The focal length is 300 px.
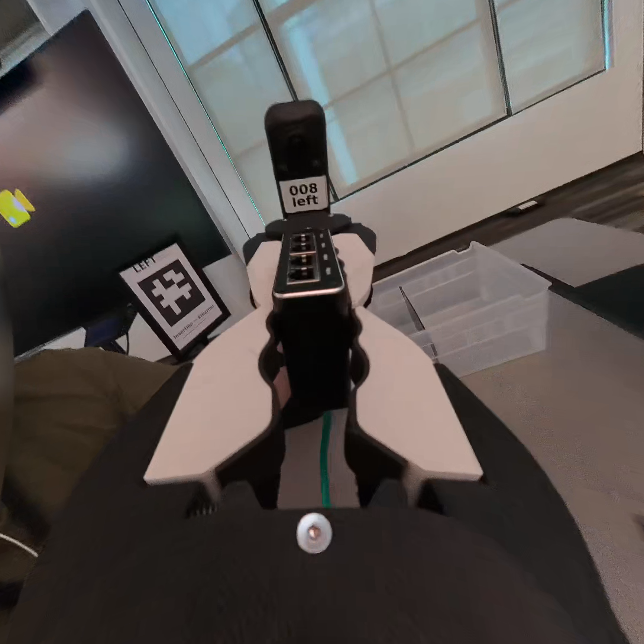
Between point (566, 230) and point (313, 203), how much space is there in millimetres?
631

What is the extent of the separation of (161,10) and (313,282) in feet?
11.01

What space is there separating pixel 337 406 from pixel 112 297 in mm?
1814

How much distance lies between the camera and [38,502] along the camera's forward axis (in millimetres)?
310

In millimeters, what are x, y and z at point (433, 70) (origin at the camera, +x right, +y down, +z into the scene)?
(876, -1972, 2379)

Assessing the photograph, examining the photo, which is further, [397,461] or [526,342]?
[526,342]

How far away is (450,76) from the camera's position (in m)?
2.39

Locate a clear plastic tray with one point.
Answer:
[472,307]

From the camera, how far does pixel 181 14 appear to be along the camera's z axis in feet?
7.39

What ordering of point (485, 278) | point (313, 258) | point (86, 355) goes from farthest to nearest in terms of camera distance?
point (485, 278) > point (86, 355) > point (313, 258)

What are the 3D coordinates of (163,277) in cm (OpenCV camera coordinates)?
(-46.1, -12.8, 86.7)

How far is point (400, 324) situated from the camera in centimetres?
57.9

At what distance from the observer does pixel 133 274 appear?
803 mm

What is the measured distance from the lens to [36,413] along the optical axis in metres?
0.34

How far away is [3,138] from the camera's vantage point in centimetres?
123.9

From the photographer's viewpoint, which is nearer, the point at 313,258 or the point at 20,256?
the point at 313,258

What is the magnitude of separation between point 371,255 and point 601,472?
0.28 meters

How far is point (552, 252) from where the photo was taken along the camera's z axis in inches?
22.87
